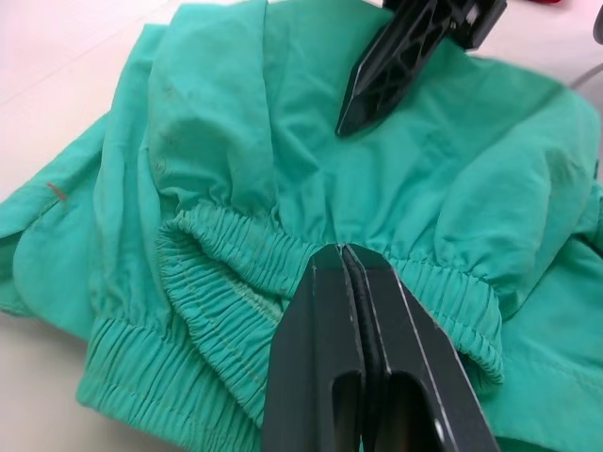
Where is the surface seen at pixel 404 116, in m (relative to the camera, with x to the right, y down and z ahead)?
(0.042, -0.045, 0.153)

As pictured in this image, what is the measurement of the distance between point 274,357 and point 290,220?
59 mm

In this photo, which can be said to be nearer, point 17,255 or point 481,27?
point 17,255

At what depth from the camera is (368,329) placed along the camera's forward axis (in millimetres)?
63

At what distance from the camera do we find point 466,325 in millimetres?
94

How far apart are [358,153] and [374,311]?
0.290 ft

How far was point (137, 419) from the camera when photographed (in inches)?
3.20

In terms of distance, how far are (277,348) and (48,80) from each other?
0.26 m

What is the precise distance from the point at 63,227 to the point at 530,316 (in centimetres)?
14.3

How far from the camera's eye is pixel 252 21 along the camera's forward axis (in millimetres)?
139

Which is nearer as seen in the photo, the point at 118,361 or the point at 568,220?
the point at 118,361

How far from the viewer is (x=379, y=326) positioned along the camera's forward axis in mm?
62

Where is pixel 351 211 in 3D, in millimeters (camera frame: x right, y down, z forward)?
(17, -5, 126)

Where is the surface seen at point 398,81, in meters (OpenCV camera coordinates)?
(0.037, -0.056, 0.143)

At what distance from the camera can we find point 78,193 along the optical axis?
0.383ft

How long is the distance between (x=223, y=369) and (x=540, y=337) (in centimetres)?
9.0

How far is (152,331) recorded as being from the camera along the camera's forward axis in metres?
0.09

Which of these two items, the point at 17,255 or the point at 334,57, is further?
the point at 334,57

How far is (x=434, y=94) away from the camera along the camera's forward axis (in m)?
0.15

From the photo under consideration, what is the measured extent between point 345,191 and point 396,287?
66 mm

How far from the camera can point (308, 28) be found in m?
0.14
